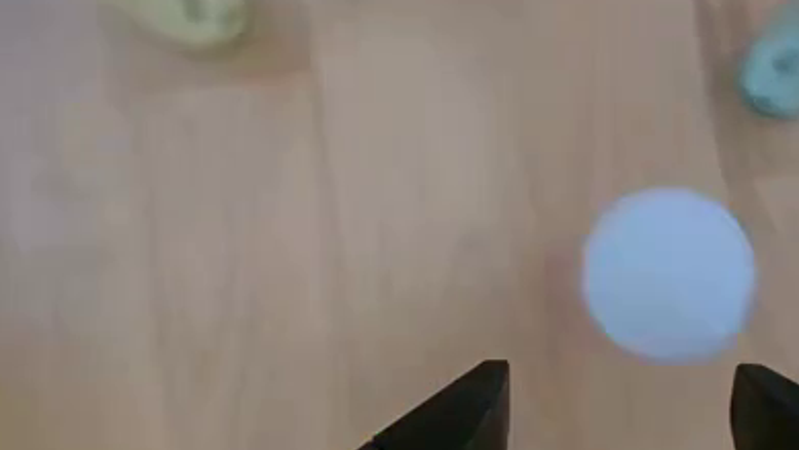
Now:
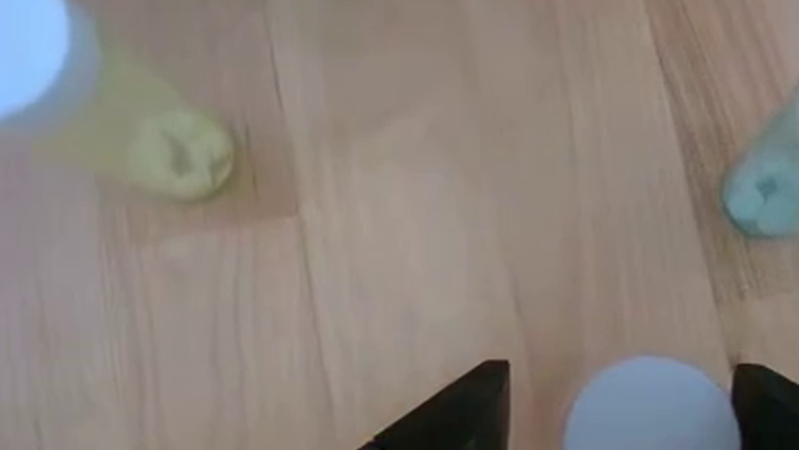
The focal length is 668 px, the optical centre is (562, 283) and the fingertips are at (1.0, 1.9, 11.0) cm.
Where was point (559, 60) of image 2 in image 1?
out of view
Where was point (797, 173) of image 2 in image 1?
out of view
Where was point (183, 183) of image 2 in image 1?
[196, 32]
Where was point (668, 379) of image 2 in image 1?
[685, 210]
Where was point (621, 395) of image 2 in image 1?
[646, 232]
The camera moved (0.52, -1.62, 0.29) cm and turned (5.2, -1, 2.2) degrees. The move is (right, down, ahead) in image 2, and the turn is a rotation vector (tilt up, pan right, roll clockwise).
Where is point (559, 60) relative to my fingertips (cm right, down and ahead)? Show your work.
In image 1: out of view, so can't triangulate
Depth ≈ 16.9 cm
Right of the camera = (x - centre x) * depth / focal length = (559 - 562) * 16.9 / 668 = -0.1 cm
Down from the camera = (y - centre y) * depth / focal length = (60 - 283) * 16.9 / 668 = -5.6 cm
Offset = (right, down, depth) - fingertips = (-0.1, -5.6, 16.9) - (1.0, 1.9, 11.0) = (-1.1, -7.5, 5.9) cm
Between the fingers? no
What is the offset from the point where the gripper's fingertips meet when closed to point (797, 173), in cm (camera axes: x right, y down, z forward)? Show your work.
In image 1: out of view, so can't triangulate
Depth ≈ 12.1 cm
Right of the camera = (x - centre x) * depth / focal length = (797 - 562) * 12.1 / 668 = 4.3 cm
Down from the camera = (y - centre y) * depth / focal length = (173 - 283) * 12.1 / 668 = -2.0 cm
Offset = (right, down, depth) - fingertips = (4.3, -2.0, 12.1) - (1.0, 1.9, 11.0) = (3.3, -3.9, 1.1) cm
Between the fingers? no
